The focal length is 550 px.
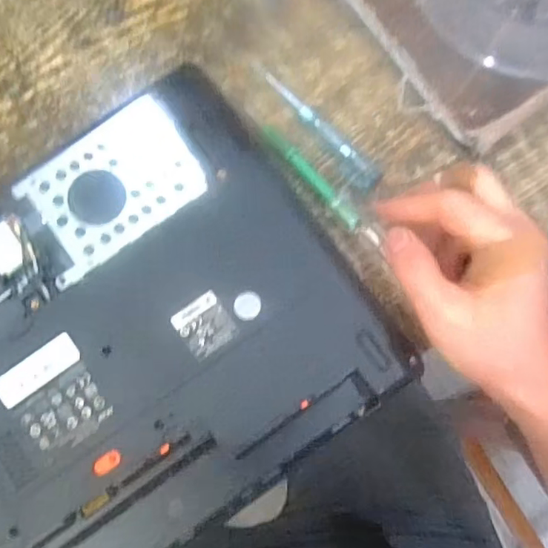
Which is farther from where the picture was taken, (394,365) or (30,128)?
(30,128)

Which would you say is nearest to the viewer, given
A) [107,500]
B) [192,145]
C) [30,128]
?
[107,500]

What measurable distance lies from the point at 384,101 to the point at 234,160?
112 mm

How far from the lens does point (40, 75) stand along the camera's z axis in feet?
1.241

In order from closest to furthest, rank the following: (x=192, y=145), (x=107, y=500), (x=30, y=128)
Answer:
(x=107, y=500), (x=192, y=145), (x=30, y=128)

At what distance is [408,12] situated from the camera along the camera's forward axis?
14.36 inches

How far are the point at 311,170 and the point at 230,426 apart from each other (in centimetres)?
16.4

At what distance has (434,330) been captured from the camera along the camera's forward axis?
287mm

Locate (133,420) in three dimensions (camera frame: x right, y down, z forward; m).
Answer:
(-0.079, 0.082, 0.299)

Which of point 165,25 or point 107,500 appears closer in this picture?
point 107,500

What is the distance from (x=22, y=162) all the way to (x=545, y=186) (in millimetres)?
336

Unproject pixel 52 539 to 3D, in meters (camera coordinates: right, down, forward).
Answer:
(-0.124, 0.149, 0.292)

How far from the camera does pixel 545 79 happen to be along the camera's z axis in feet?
1.196

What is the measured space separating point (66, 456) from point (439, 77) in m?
0.316

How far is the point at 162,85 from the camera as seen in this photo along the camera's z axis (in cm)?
35.1

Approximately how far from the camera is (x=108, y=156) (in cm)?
34.2

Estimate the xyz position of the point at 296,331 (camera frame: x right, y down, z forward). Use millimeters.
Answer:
(13, 34, 308)

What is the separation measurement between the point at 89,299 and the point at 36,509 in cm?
11.9

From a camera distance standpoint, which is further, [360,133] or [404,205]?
[360,133]

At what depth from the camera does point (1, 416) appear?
0.299 meters

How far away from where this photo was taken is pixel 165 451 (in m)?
0.296

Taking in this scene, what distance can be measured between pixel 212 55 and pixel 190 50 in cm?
1.5

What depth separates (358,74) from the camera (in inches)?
14.76
